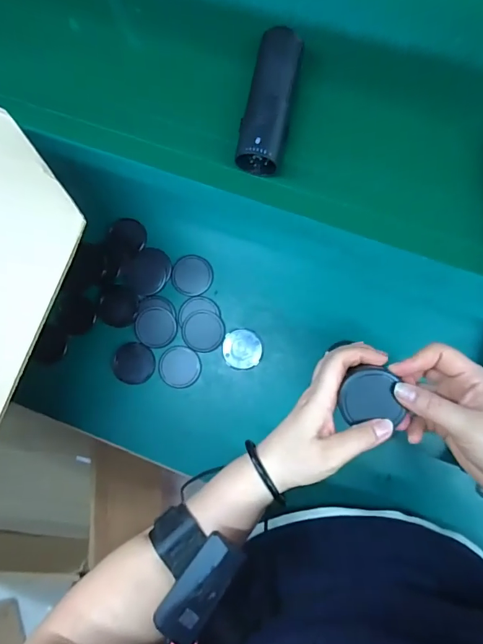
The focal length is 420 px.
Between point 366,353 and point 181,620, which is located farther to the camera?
point 366,353

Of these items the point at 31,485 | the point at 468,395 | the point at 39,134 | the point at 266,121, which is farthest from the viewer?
the point at 31,485

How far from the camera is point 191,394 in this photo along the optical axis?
51.1 cm

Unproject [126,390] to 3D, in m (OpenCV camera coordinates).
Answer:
(-0.141, 0.084, 0.512)

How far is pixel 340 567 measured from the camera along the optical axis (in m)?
0.34

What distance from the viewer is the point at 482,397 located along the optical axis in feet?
1.04

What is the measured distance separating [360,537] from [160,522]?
186 millimetres

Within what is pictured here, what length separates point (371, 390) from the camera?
33.6 cm

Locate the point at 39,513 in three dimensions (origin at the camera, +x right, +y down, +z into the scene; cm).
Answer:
(-55.3, 52.4, 114.8)

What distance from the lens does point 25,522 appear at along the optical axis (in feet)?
3.70

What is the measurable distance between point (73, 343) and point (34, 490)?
32.73 inches

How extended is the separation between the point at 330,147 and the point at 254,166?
0.330 ft

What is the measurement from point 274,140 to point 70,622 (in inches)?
19.68

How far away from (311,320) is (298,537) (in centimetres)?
24.6

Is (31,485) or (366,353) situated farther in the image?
(31,485)

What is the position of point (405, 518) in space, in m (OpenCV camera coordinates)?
(0.169, 0.202, 0.431)

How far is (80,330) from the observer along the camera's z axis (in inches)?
20.94

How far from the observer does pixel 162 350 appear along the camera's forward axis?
0.52 metres

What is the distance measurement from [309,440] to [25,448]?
41.89 inches

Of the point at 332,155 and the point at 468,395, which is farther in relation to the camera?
the point at 332,155

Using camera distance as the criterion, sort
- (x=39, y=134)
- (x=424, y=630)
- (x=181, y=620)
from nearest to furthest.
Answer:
(x=424, y=630), (x=181, y=620), (x=39, y=134)

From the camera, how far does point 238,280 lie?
20.55 inches

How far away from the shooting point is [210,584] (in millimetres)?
280
